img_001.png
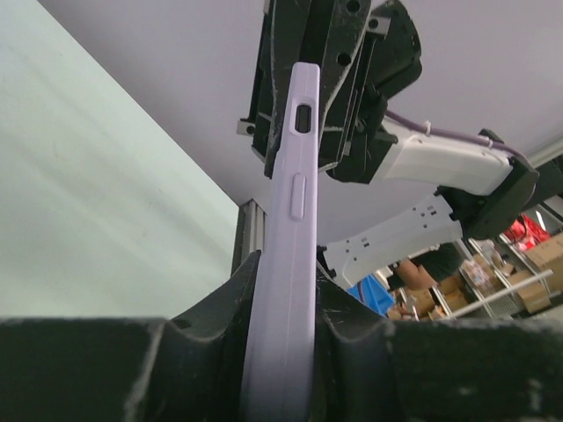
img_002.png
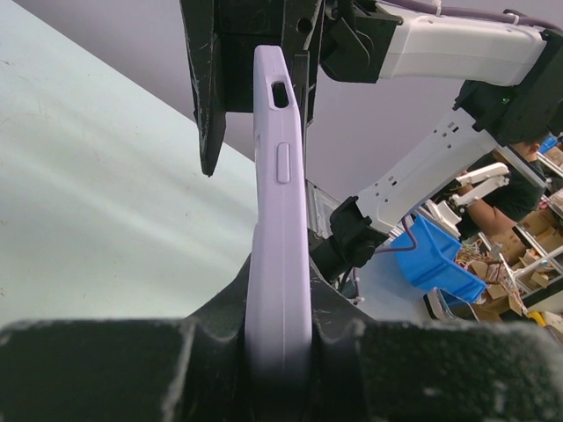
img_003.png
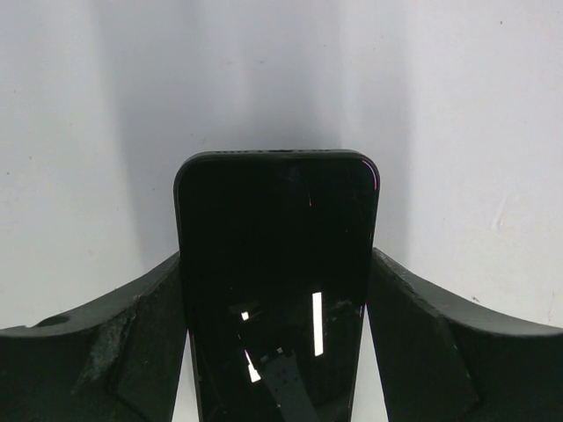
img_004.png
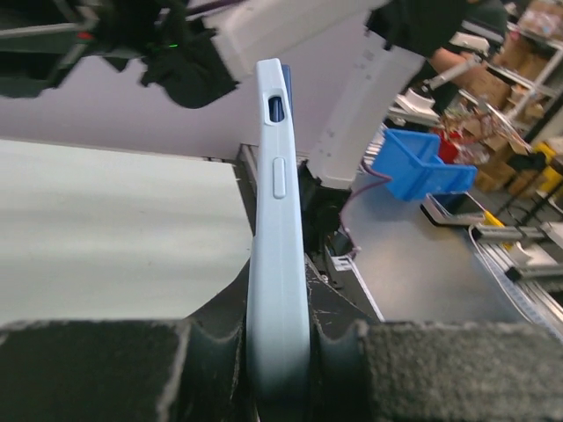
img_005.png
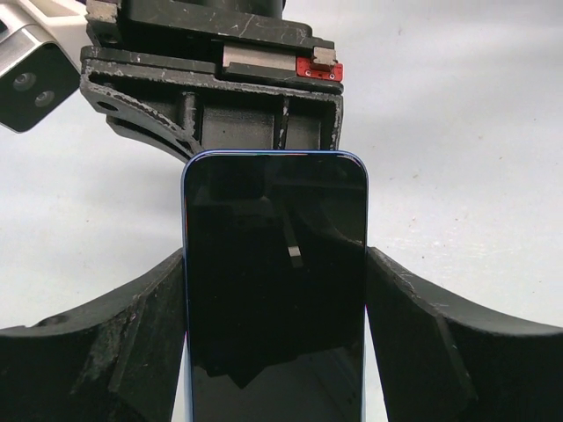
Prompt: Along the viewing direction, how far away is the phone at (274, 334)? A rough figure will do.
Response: about 135 millimeters

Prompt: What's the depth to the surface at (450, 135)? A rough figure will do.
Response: about 304 millimeters

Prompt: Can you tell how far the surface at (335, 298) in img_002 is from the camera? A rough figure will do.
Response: about 93 millimeters

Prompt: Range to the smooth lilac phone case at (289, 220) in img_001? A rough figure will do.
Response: about 97 millimeters

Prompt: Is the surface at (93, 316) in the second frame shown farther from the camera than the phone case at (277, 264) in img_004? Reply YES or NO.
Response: YES

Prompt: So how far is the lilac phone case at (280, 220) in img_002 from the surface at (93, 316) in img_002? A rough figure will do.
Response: about 308 millimeters

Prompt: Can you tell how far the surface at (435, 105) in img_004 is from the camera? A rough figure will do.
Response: about 1477 millimeters

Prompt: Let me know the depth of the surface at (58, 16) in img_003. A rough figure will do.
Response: about 139 millimeters

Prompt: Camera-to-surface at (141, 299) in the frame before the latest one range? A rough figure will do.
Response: about 429 millimeters

